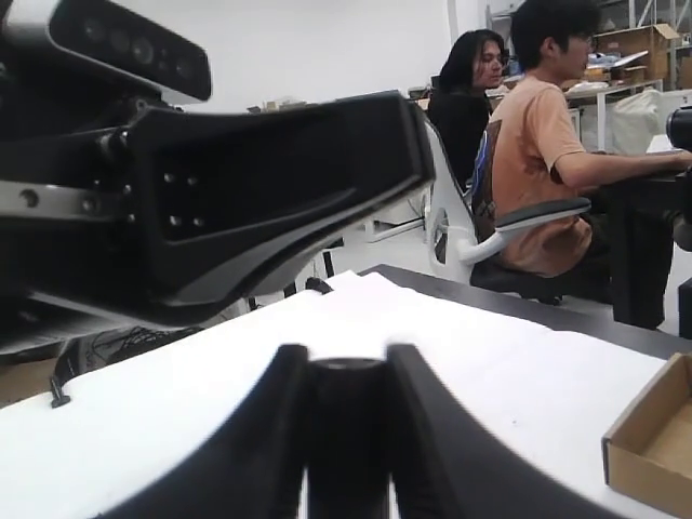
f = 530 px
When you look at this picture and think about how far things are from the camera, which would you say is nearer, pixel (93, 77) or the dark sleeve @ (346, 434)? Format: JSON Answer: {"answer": "dark sleeve @ (346, 434)"}
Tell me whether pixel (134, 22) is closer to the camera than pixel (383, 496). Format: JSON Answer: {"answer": false}
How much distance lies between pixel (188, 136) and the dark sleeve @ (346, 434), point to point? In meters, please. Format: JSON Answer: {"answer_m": 0.085}
